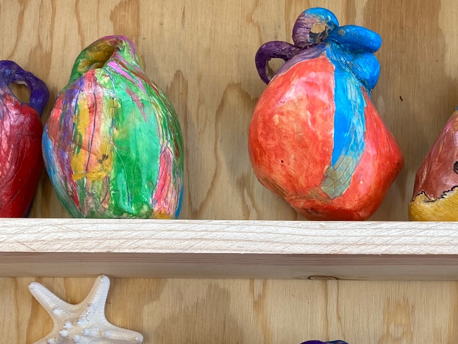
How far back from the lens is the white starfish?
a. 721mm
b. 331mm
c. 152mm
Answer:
a.
